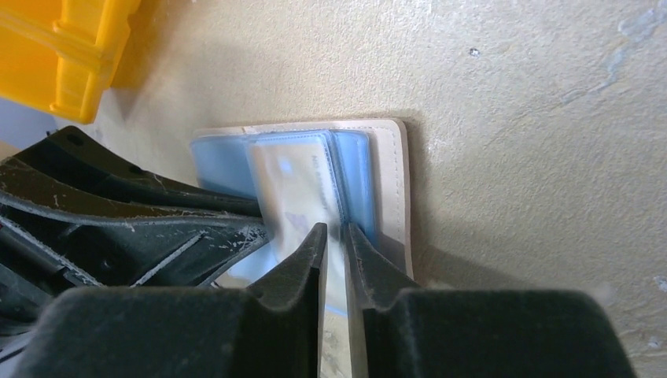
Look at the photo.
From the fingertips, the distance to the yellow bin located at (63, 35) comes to 192 millimetres.
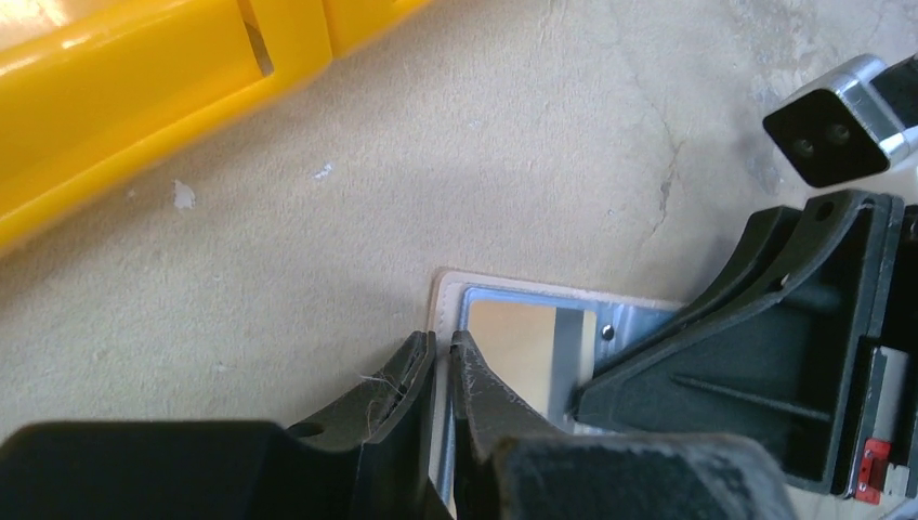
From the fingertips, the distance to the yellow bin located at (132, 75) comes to 103 millimetres.
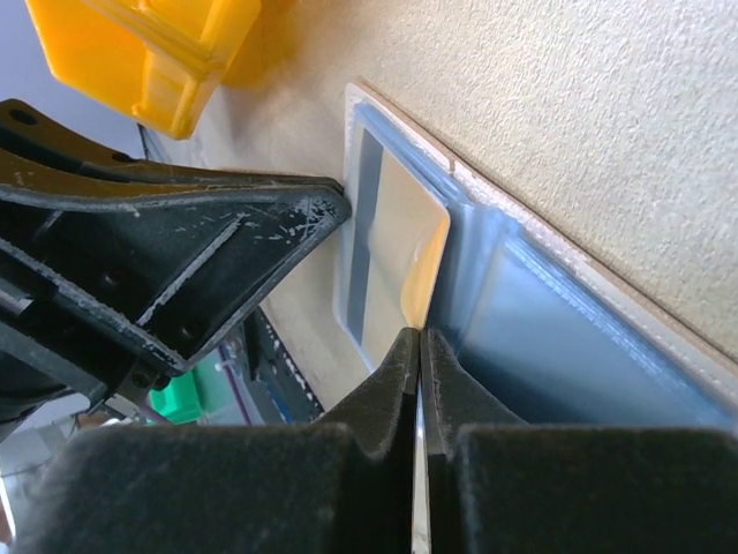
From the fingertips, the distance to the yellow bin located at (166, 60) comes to 153 millimetres.
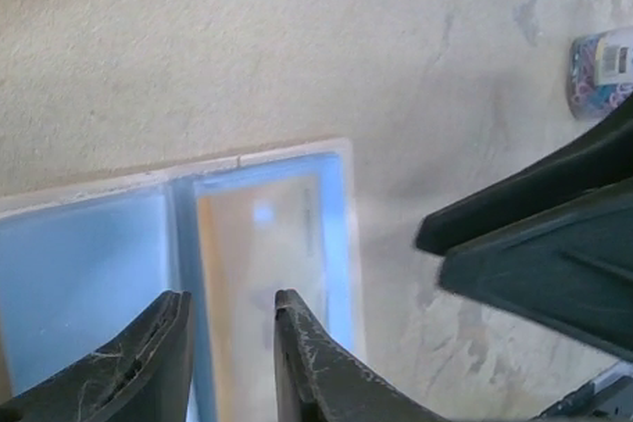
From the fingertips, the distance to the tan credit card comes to 66 millimetres.
